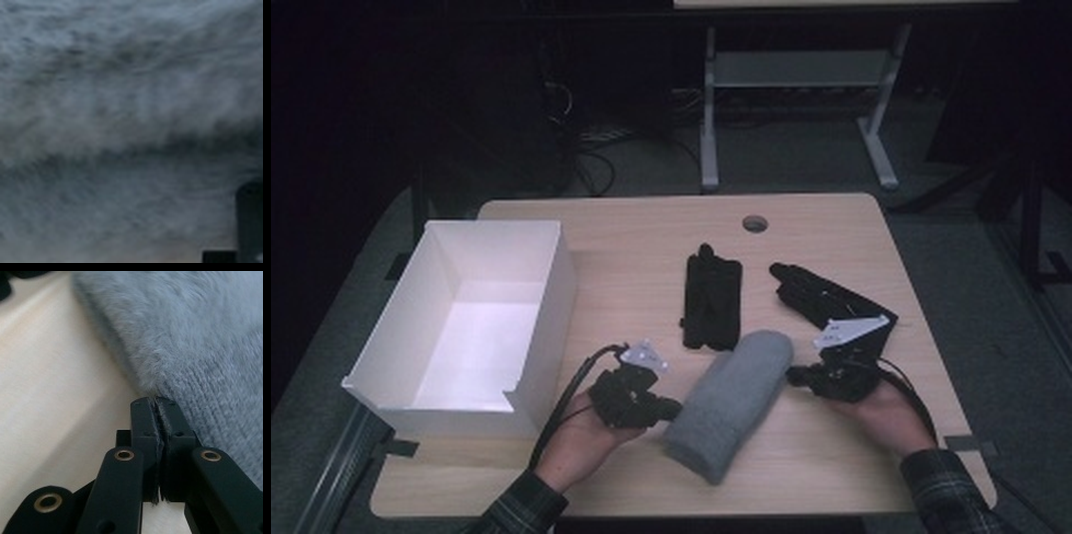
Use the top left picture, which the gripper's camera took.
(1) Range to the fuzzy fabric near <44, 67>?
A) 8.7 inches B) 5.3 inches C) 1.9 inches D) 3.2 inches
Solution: D)
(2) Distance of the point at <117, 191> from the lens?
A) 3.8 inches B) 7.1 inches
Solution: A)
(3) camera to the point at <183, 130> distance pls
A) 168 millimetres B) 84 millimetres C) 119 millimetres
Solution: B)
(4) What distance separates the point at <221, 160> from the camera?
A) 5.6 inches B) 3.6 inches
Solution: B)
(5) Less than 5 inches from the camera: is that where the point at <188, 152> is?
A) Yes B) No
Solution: A)
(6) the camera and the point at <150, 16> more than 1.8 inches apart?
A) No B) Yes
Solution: B)
